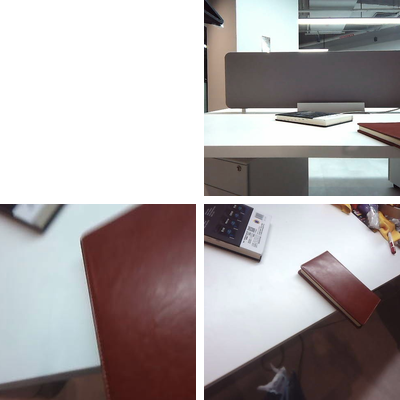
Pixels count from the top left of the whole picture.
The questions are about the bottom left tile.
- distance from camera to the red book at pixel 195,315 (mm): 214
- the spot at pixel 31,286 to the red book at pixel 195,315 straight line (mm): 226
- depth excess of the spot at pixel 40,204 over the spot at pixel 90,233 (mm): 79
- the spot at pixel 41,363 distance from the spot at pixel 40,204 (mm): 208
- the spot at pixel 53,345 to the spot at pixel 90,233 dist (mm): 125
